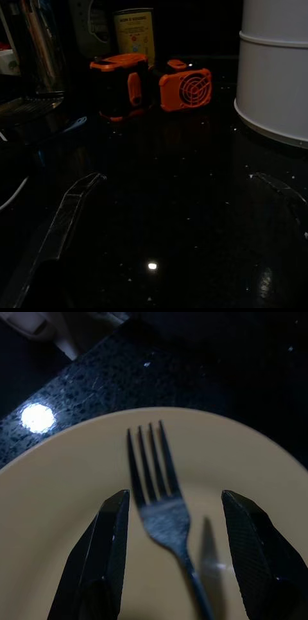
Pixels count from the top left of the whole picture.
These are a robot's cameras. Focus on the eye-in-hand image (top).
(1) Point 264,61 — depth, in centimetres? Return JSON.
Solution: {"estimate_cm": 28}
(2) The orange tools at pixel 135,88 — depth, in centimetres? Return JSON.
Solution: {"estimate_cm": 39}
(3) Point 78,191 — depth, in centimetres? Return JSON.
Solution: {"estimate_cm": 9}
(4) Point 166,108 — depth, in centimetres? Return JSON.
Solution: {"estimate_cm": 39}
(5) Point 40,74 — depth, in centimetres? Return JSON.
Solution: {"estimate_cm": 41}
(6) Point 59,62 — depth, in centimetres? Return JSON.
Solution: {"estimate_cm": 39}
